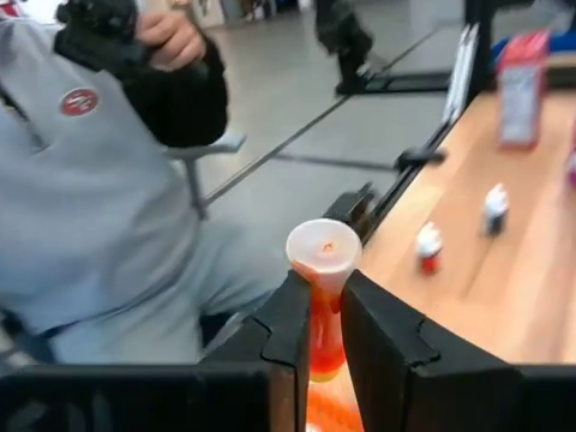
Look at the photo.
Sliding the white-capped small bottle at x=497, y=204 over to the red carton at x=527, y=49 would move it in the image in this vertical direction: up.
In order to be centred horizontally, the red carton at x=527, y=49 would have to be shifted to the left.
